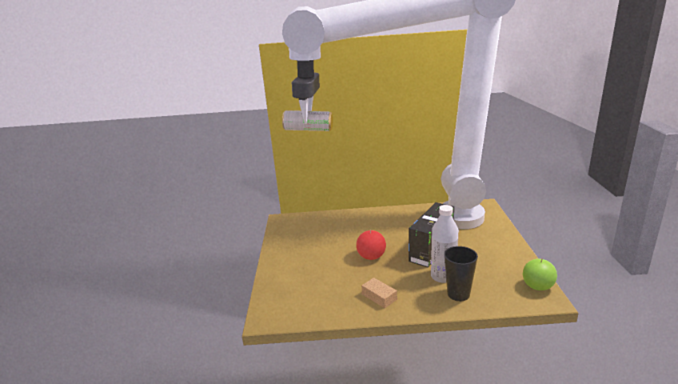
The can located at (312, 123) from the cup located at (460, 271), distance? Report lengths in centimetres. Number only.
54.7

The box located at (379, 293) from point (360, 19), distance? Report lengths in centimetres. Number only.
66.6

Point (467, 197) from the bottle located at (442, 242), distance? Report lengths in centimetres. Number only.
28.6

